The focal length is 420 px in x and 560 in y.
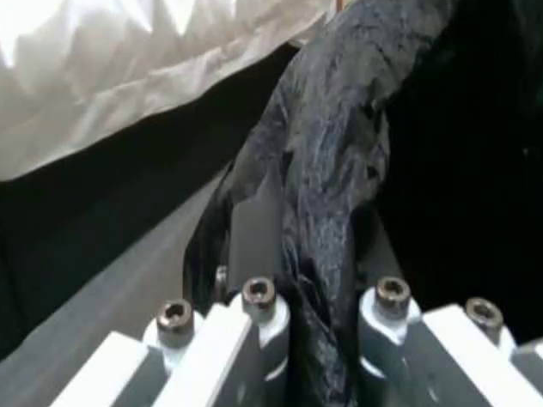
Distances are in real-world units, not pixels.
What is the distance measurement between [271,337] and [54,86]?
286 millimetres

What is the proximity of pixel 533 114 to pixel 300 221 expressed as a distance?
127mm

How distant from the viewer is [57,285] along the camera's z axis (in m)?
0.392

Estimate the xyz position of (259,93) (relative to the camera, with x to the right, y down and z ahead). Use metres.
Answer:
(-0.021, -0.144, 0.727)

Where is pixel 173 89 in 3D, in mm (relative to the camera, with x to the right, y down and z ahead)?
(-110, -96, 467)

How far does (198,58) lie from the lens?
49.7 centimetres

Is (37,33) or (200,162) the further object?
(200,162)

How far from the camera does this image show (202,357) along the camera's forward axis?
0.077m

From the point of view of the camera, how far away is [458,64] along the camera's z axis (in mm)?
160

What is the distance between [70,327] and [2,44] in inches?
8.27

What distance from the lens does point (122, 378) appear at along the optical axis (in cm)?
7.5

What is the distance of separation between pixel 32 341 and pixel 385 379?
371mm

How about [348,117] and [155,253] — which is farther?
[155,253]

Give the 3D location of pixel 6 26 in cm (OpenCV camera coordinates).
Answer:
(-17.0, -8.6, 26.1)

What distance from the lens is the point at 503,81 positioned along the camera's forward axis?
169 mm

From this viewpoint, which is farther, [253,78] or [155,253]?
[253,78]

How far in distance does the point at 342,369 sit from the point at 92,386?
2.02 inches

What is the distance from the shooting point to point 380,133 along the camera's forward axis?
11.6 cm

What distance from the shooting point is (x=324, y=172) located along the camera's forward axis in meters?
0.107

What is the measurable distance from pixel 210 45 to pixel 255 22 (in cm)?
11.1

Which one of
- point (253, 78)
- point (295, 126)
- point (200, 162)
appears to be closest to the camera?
point (295, 126)

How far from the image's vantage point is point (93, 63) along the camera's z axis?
341 mm

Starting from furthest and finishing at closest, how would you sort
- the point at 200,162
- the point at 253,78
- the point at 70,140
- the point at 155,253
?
the point at 253,78, the point at 200,162, the point at 155,253, the point at 70,140
